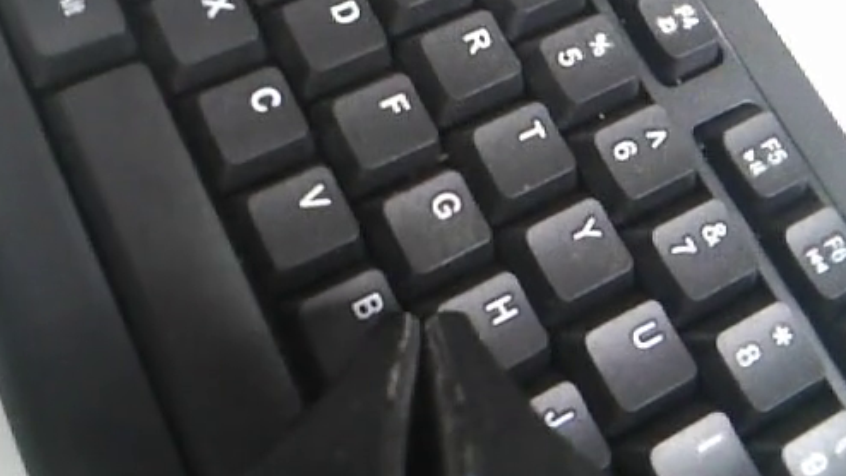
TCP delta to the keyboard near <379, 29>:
left by 0.2 in, up by 1.9 in and forward by 1.7 in
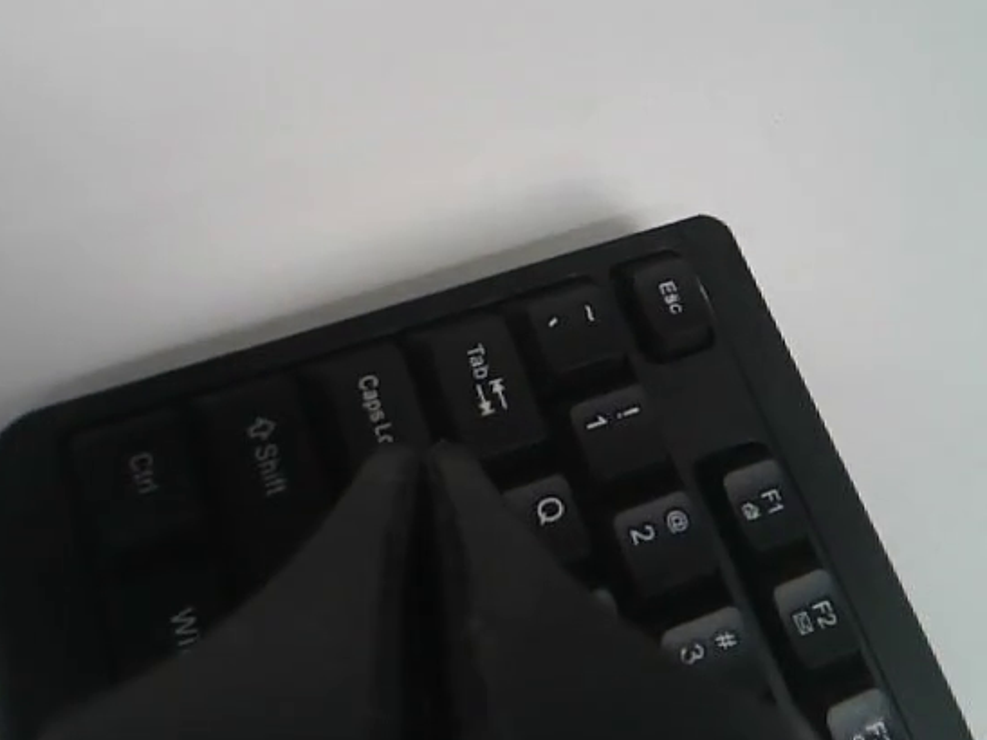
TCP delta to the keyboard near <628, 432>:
right by 1.4 in, up by 0.0 in and forward by 1.3 in
